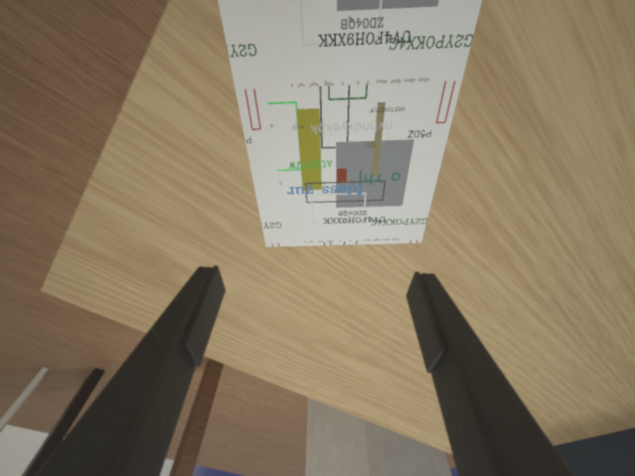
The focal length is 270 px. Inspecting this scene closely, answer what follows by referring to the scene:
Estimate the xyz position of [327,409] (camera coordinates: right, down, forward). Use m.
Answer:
(0.059, 0.993, 1.585)

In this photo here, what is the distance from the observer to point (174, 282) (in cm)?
41.7

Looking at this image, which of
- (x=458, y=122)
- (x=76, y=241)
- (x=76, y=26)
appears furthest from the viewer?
(x=76, y=26)

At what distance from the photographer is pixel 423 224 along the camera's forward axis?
35.0cm

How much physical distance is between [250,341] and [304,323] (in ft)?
0.393

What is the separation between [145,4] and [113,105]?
34.5 centimetres

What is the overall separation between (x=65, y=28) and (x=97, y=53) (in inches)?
3.58

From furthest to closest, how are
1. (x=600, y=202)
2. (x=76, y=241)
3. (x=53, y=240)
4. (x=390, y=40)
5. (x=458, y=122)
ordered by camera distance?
(x=53, y=240)
(x=76, y=241)
(x=600, y=202)
(x=458, y=122)
(x=390, y=40)

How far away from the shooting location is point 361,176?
31.0 centimetres

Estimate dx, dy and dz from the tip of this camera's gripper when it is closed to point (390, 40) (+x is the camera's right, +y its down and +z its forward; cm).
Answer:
(6.3, -18.7, 11.9)

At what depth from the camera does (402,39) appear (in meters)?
0.233

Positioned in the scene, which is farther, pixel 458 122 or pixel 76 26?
pixel 76 26

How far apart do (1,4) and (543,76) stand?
136.4cm

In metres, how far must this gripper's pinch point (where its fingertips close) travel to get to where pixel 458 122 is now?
0.251

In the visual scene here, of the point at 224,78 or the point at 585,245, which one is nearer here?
the point at 224,78

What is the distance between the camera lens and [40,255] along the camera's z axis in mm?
1394

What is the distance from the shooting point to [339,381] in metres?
0.610

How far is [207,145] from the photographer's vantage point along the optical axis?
0.290 m

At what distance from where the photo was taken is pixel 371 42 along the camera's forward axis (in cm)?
23.5

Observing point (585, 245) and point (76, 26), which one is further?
point (76, 26)

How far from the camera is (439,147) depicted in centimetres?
29.0

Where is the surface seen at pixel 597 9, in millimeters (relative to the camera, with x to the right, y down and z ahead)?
(226, -185, 221)

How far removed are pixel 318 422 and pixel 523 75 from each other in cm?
181.1

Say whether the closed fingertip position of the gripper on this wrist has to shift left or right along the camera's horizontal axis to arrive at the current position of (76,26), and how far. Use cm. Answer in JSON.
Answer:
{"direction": "left", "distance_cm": 72.9}

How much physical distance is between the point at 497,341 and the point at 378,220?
0.376 meters

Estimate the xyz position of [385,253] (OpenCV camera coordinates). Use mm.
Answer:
(95, 21, 380)
